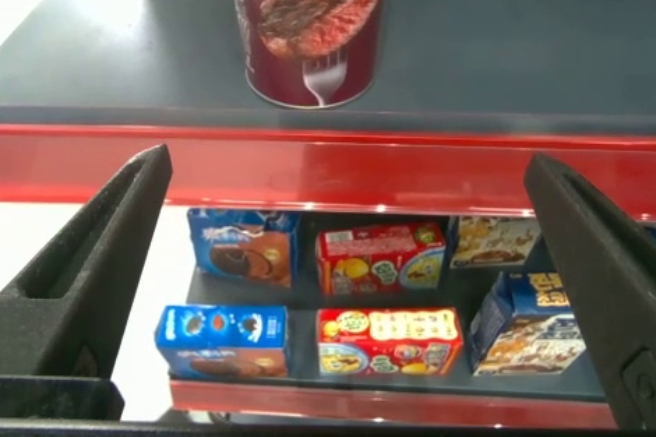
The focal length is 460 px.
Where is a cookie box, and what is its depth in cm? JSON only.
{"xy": [219, 341], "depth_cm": 42.3}
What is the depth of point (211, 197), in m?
0.204
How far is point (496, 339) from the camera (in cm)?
41.0
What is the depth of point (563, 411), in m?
0.453
